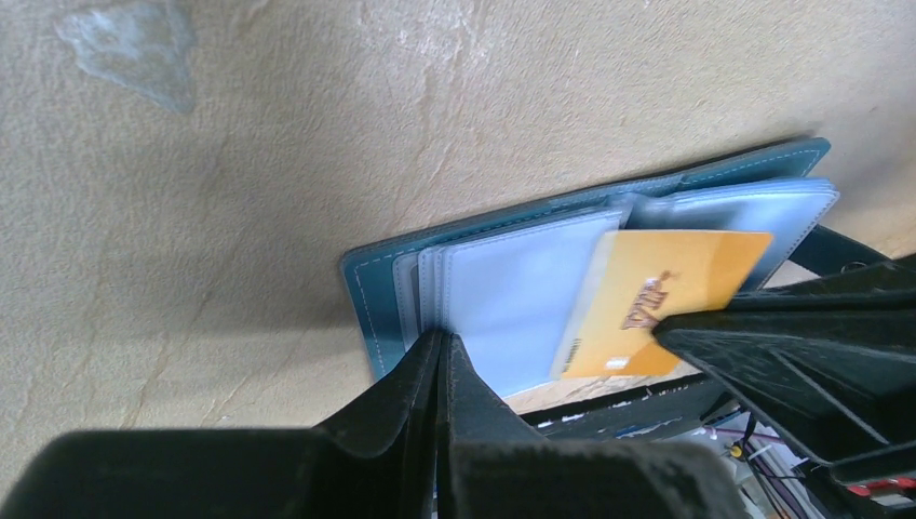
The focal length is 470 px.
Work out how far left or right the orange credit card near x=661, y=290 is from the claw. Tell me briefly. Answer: 0.073m to the right, roughly.
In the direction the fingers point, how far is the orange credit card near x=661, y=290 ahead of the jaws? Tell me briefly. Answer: 0.015m forward.
